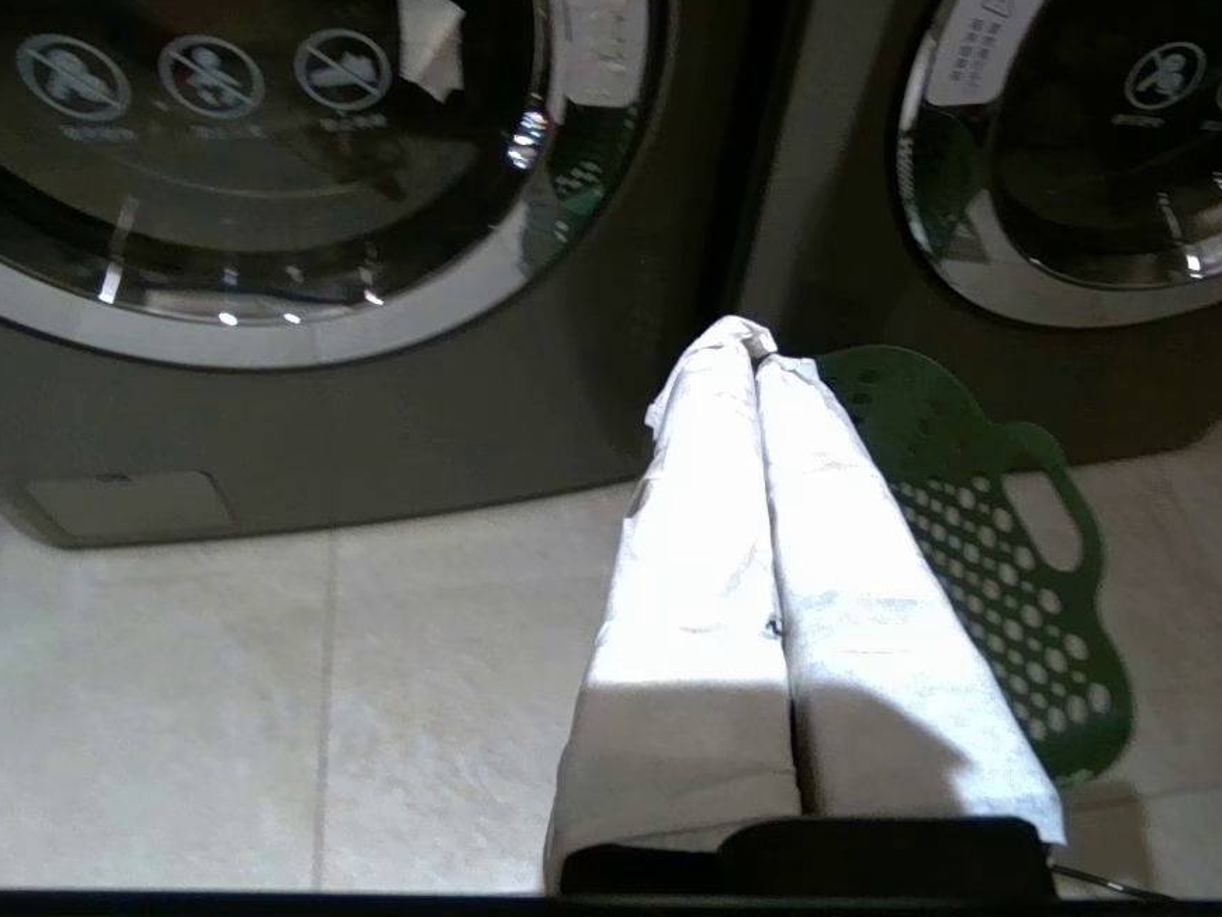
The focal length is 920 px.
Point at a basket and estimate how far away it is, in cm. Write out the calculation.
Pixel: (1006, 566)
Edges: (904, 347), (1128, 740)
Apparent size = √((1128 - 904)² + (740 - 347)²) = 452 px
True size ≈ 35.4 cm
Depth = focal length · true size / apparent size = 920 · 35.4 / 452 = 72.1 cm
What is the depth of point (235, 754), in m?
0.853
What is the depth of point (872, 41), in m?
0.593
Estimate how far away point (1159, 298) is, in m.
0.833
